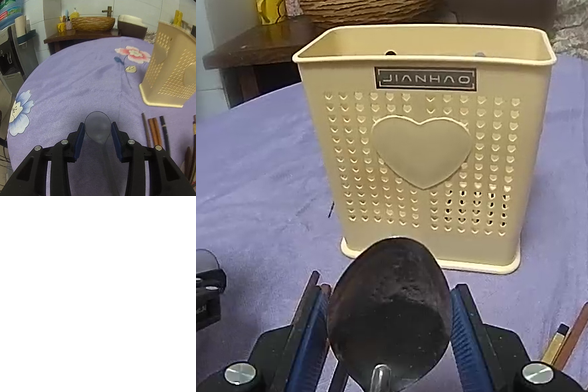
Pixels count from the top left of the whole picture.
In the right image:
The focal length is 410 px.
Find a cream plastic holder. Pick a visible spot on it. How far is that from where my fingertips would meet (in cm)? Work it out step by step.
Where the fingertips would meet: at (391, 305), depth ~ 12.9 cm
Cream plastic holder: at (427, 150), depth ~ 22.9 cm
Forward = object depth - fingertip depth = 22.9 - 12.9 = 10.0 cm
Right of the fingertips ~ 2.1 cm
Down from the fingertips ~ -6.0 cm
Straight-line distance = sqrt(forward**2 + right**2 + down**2) = sqrt(10.0**2 + 2.1**2 + (-6.0)**2) = 11.8 cm
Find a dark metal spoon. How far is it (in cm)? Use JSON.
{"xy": [391, 316], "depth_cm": 10.7}
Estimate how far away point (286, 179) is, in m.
0.389
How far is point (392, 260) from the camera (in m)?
0.115
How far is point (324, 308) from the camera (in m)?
0.118
